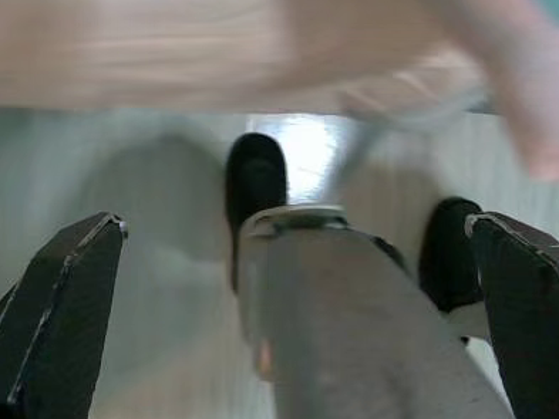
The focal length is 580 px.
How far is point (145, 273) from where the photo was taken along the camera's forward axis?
2.220 ft

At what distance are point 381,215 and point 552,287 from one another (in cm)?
60.6

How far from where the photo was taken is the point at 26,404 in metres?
0.070

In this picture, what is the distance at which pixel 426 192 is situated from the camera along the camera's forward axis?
2.253 feet

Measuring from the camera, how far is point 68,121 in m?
0.637

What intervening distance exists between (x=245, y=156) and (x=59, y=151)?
0.210m

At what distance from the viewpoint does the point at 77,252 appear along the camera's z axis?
0.090m

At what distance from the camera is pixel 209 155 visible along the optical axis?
2.159 ft

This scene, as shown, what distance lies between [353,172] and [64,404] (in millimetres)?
608

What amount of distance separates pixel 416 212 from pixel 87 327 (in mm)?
628

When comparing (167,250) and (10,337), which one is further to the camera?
(167,250)

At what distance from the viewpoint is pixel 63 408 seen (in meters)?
0.081

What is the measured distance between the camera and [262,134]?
0.655 meters

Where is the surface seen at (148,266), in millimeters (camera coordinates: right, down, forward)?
(-152, 65, 675)

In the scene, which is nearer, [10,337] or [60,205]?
[10,337]

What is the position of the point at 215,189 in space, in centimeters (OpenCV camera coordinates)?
(-7.4, -2.3, 66.6)

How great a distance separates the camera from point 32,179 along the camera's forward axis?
64.6 cm

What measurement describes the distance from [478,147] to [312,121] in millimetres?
198

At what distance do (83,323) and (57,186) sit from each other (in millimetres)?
605

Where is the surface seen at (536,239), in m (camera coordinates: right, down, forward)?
(0.043, 0.005, 0.098)
